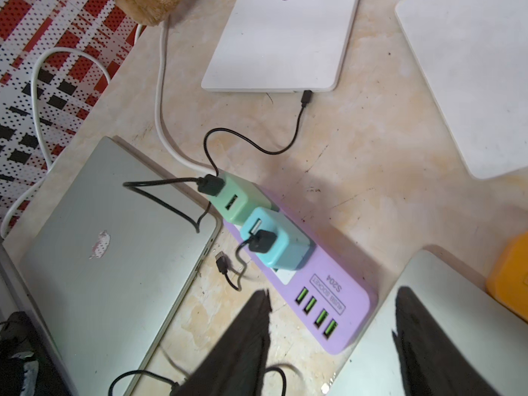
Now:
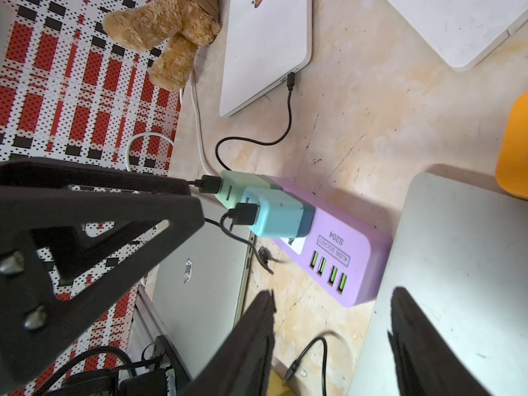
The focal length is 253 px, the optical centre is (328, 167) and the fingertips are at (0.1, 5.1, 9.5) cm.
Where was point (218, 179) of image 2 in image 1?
[221, 182]
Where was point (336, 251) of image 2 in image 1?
[331, 296]
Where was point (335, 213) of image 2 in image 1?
[334, 256]
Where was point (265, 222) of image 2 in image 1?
[279, 254]
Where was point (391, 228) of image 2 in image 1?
[379, 285]
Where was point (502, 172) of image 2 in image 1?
[500, 284]
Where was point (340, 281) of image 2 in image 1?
[327, 326]
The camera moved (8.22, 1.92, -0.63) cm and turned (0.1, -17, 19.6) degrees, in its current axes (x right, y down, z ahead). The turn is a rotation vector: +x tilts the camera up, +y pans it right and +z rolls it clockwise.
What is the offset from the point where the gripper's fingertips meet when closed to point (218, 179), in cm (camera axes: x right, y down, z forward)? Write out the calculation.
In image 1: (221, 182)
Lens distortion: small
With the camera's turn undone = (221, 182) rotated by (-0.1, 17, -19.6) degrees = (311, 202)
Shift in x = 311 - 218 = 93 px
Pixels from centre = 311 - 328 = -17 px
Depth = (focal length * move right - pixels from centre * move ahead) / shift = (253 * 8.22 - (-17) * (-0.63)) / 93 = (2079.66 - 10.71) / 93 = 2068.95 / 93 = 22.2 cm
Right of the camera = (x - centre x) * depth / focal length = (218 - 328) * 22.2 / 253 = -9.7 cm
Down from the camera = (y - centre y) * depth / focal length = (179 - 167) * 22.2 / 253 = 1.1 cm
From the fingertips = (right, down, depth) - fingertips = (-9.7, 1.1, 22.2) - (0.1, 5.1, 9.5) = (-9.8, -4.0, 12.7) cm
Between the fingers? no
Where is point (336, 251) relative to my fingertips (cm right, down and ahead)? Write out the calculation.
In image 1: (331, 296)
Lens distortion: small
With the camera's turn undone = (331, 296) rotated by (-0.1, 17, -19.6) degrees = (455, 284)
Shift in x = 455 - 336 = 119 px
Pixels from centre = 455 - 328 = 127 px
Depth = (focal length * move right - pixels from centre * move ahead) / shift = (253 * 8.22 - 127 * (-0.63)) / 119 = (2079.66 - (-80.01)) / 119 = 2159.67 / 119 = 18.1 cm
Right of the camera ≈ 0.6 cm
Down from the camera ≈ 5.7 cm
From the fingertips = (right, down, depth) - fingertips = (0.6, 5.7, 18.1) - (0.1, 5.1, 9.5) = (0.5, 0.6, 8.6) cm
Between the fingers? no
